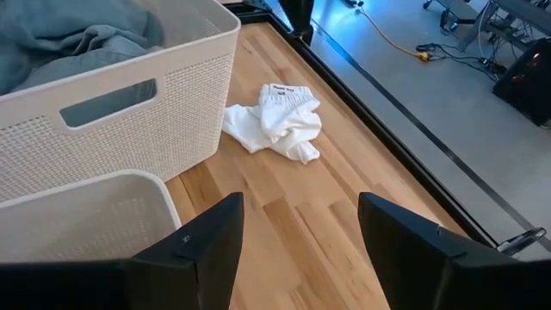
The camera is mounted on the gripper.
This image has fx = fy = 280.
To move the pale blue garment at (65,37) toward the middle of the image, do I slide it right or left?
Right.
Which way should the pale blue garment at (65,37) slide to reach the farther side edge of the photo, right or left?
Right.
